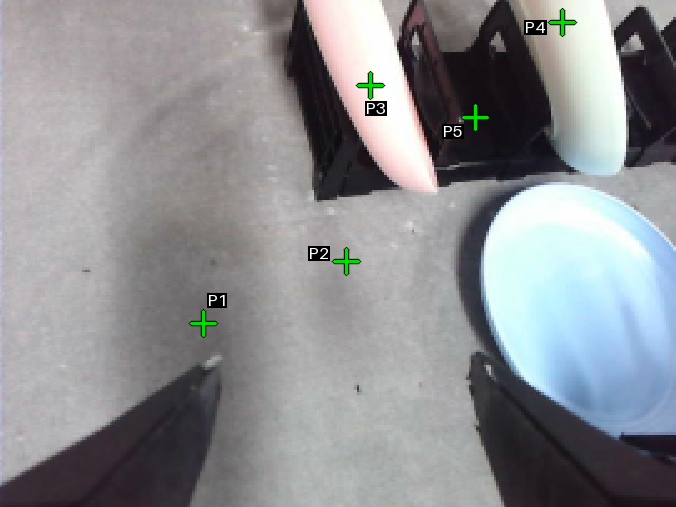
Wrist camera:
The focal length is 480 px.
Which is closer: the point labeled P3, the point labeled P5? the point labeled P3
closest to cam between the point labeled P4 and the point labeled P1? the point labeled P4
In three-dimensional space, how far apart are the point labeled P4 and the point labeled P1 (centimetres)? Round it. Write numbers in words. twenty-seven centimetres
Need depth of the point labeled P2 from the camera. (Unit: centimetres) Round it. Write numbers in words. thirty-four centimetres
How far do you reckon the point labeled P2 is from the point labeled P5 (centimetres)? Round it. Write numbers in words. sixteen centimetres
